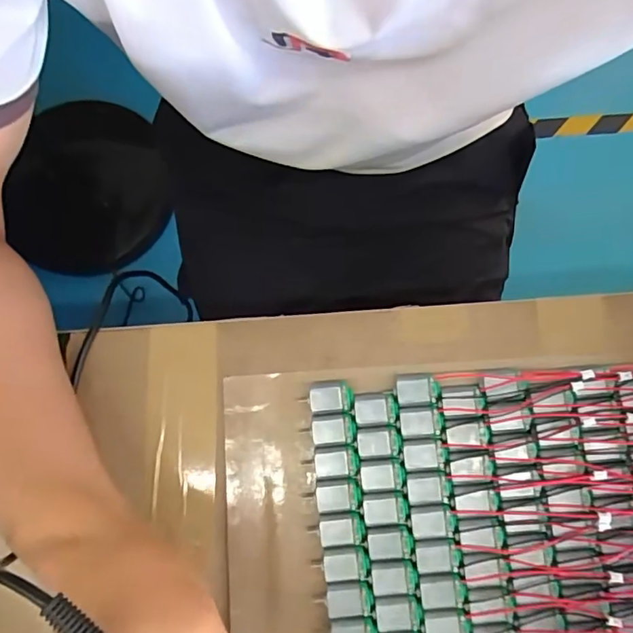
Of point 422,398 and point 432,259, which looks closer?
point 422,398

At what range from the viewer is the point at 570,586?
30.0cm

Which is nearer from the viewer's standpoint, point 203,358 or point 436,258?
point 203,358

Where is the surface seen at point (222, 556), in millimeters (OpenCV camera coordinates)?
(-58, 148, 317)

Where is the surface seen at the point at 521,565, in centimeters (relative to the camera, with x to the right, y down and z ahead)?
(12.0, 14.6, 30.1)

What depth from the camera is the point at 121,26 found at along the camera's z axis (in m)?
0.263

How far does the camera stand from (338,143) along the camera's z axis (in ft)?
1.259

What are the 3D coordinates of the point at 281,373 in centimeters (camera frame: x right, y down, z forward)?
(-2.3, 3.8, 33.7)

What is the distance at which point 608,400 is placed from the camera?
31.5 centimetres

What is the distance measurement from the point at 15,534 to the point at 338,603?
17.7cm

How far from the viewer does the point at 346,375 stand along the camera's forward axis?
0.335m

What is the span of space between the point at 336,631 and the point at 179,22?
345 millimetres

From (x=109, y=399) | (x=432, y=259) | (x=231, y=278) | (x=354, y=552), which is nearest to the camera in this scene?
(x=354, y=552)

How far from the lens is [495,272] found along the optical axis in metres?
0.556

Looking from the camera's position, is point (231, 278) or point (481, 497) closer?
point (481, 497)

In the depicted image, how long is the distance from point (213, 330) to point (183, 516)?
118 mm

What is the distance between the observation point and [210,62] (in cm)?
29.5

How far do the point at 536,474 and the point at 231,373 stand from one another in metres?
0.199

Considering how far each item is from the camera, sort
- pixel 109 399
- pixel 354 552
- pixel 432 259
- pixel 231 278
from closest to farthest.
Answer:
1. pixel 354 552
2. pixel 109 399
3. pixel 432 259
4. pixel 231 278

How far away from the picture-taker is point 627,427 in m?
0.316

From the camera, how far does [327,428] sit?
31.6cm

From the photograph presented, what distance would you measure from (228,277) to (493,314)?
0.349 metres

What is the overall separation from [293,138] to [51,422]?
0.253 metres
